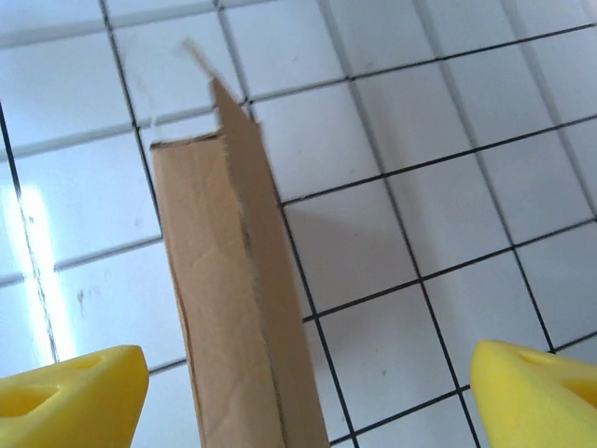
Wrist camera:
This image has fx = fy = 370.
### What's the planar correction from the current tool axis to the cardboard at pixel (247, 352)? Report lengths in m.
Left 0.023 m; down 0.042 m

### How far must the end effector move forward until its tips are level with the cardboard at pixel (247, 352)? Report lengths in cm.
4.6 cm

